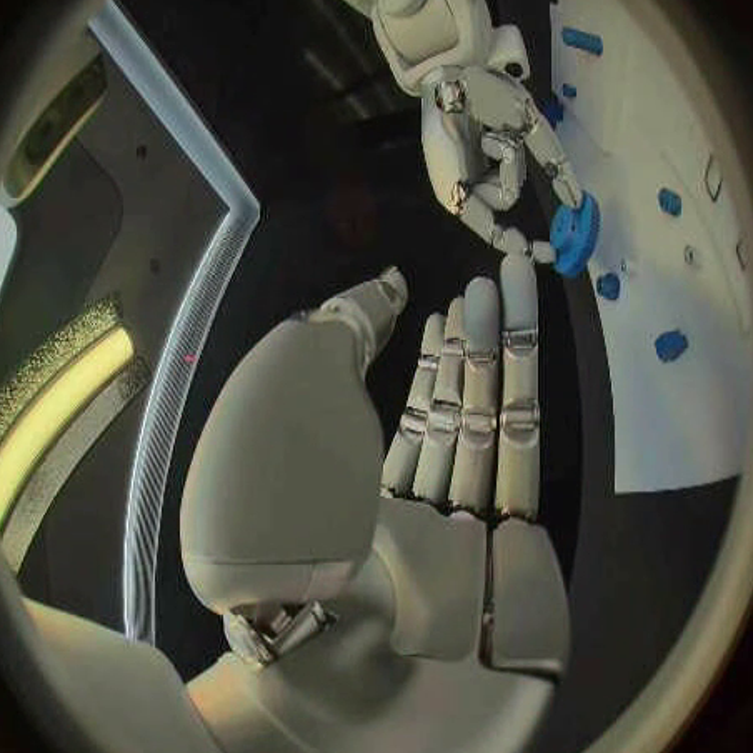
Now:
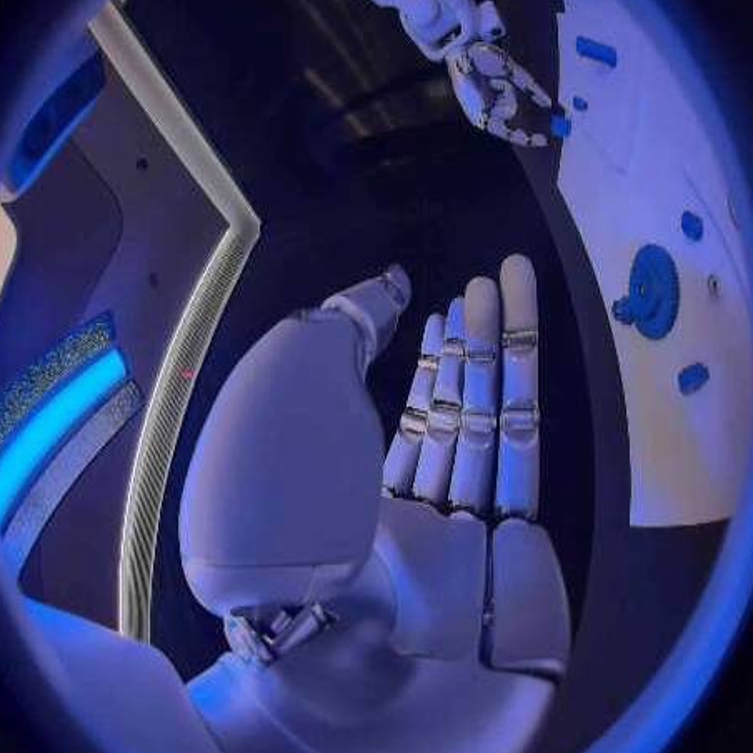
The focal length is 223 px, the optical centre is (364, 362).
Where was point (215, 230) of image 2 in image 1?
[215, 214]
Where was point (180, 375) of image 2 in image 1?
[182, 359]
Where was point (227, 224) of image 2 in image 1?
[227, 207]
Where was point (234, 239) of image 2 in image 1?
[234, 222]
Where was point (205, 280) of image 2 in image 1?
[206, 264]
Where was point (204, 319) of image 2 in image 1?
[204, 302]
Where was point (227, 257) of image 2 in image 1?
[227, 240]
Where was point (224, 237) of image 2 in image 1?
[224, 221]
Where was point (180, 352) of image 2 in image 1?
[182, 336]
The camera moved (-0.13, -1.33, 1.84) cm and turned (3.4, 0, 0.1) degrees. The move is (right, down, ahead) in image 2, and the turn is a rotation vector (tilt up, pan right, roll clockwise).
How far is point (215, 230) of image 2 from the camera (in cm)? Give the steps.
Same point in image 1: (215, 214)
Lens distortion: too large to triangulate
Depth by eye ≈ 128.2 cm
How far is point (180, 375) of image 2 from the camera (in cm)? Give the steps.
Same point in image 1: (182, 359)
Lens distortion: too large to triangulate
Depth by eye ≈ 117.0 cm
